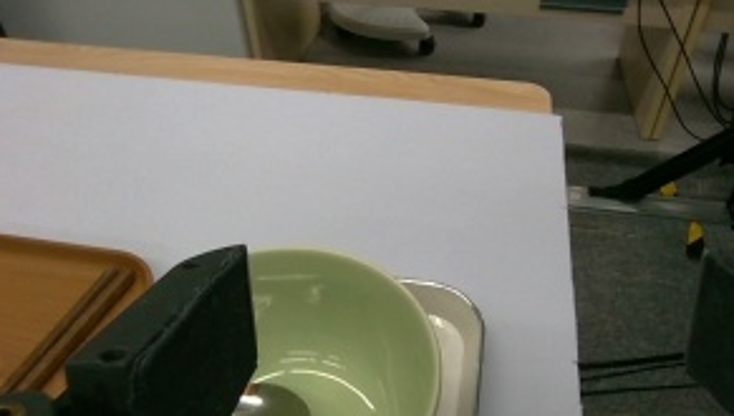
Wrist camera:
The estimated depth of the small white square plate near 462,316 from the camera is 27.3 centimeters.
Along the camera's viewing axis, the pale green bowl near 331,354 is 24.6 centimeters out.
Taking depth into account, the pale green bowl near 331,354 and the small white square plate near 462,316 are 7.1 centimeters apart.
